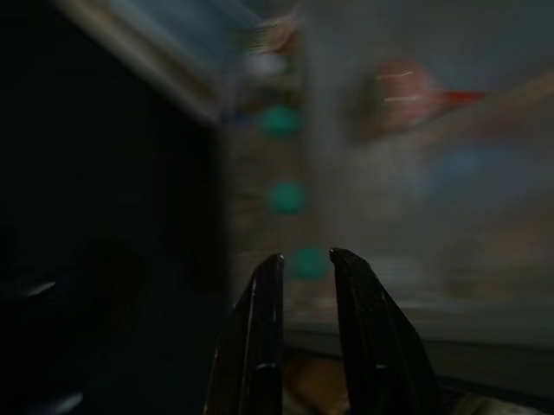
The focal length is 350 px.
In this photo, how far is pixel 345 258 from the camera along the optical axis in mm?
97

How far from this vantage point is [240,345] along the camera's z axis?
0.236ft

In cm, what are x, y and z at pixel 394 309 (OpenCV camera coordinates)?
(2.8, 2.5, 8.1)

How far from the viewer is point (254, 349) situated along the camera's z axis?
7.1 centimetres

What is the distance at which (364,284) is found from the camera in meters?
0.086

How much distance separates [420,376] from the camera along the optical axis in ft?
0.216

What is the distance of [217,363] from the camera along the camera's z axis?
7.1 centimetres

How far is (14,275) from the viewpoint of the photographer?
2.341 ft

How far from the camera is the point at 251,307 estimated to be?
80 mm

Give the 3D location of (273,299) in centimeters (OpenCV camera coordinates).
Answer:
(-0.1, 2.3, 8.3)

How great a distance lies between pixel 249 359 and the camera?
69mm
